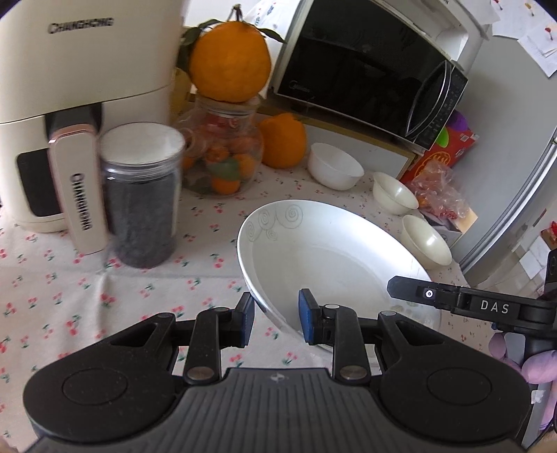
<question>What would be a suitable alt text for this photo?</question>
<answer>A black gripper holds a piece of white dishware above a counter with a floral-patterned covering.</answer>
<question>So how far away from us is the point at (439, 188) in this picture?</question>
<answer>From the lens, the point at (439, 188) is about 72.8 centimeters away.</answer>
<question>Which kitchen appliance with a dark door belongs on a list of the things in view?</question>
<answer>Microwave</answer>
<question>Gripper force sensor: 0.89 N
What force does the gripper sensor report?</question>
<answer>0.89 N</answer>
<question>Could you check which is nearer to the camera, the spot at (457, 272) or the white plate at (331, 258)?</question>
<answer>Out of the spot at (457, 272) and the white plate at (331, 258), closest to the camera is the white plate at (331, 258).</answer>
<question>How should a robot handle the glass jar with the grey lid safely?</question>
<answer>Grip it gently but firmly around its sides and keep it upright.</answer>
